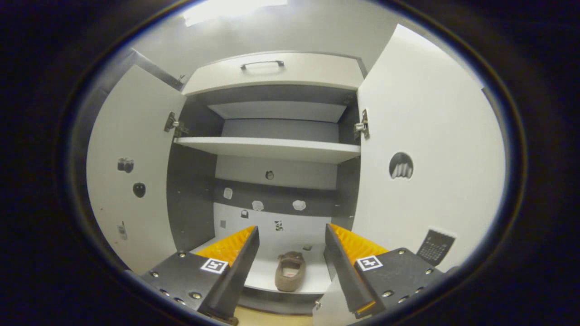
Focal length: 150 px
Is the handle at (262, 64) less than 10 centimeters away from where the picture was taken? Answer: No
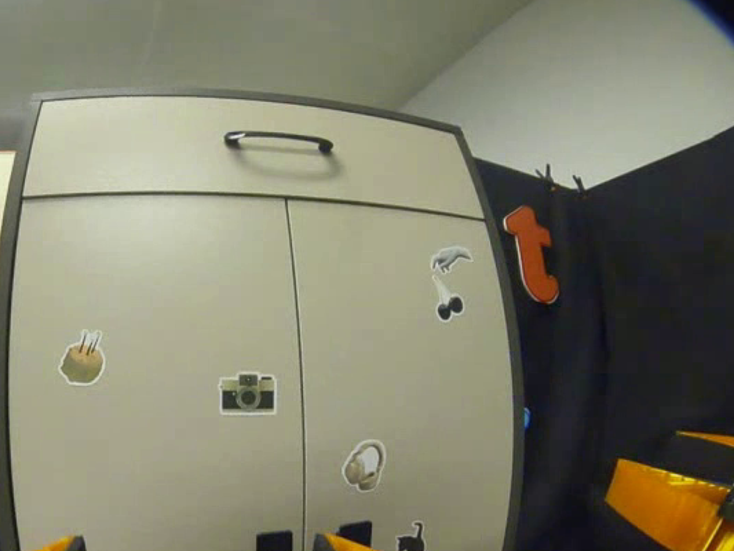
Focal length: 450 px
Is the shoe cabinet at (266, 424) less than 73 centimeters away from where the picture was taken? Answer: Yes
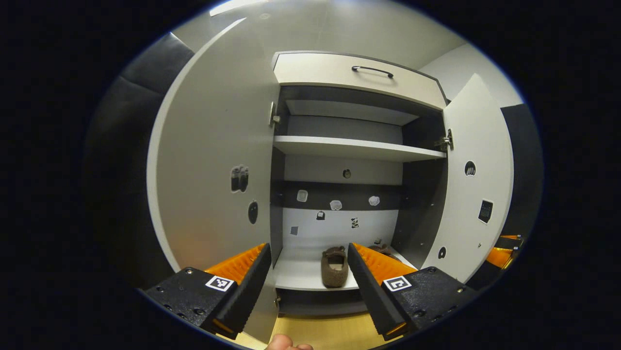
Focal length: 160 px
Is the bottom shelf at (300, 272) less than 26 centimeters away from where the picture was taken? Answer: No
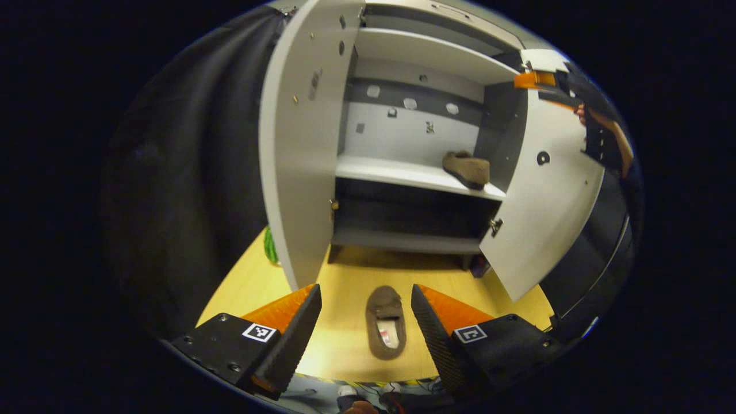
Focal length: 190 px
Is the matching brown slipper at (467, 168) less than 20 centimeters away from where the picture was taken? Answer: No
